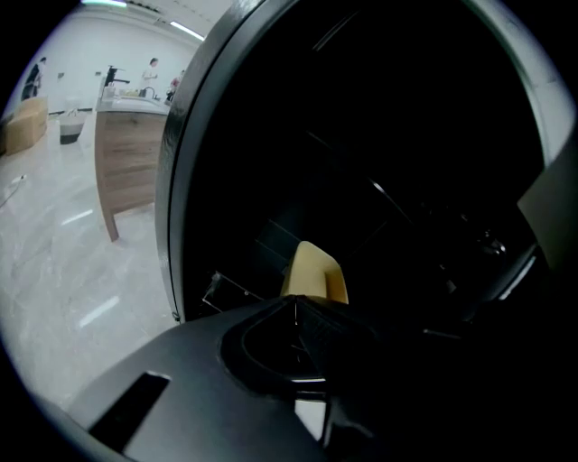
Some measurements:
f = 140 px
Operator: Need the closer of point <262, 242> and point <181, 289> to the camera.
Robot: Point <181, 289>
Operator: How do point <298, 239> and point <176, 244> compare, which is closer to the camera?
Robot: Point <176, 244>
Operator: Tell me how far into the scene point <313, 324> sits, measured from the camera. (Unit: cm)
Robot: 8.0 cm
